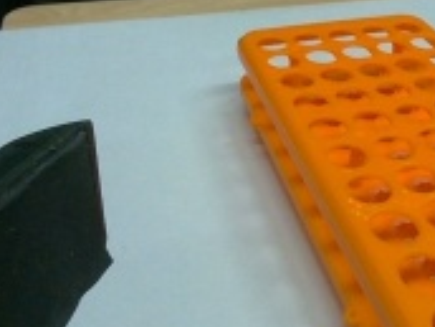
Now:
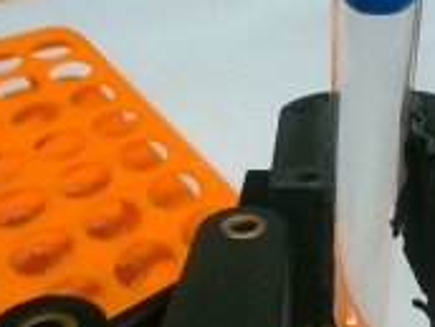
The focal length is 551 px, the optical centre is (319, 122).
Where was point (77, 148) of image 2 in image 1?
out of view
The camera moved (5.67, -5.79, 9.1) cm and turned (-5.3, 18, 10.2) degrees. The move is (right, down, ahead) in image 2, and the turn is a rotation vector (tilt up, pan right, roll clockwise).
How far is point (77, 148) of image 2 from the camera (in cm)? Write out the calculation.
In image 1: out of view, so can't triangulate
Depth by eye ~ 20.4 cm
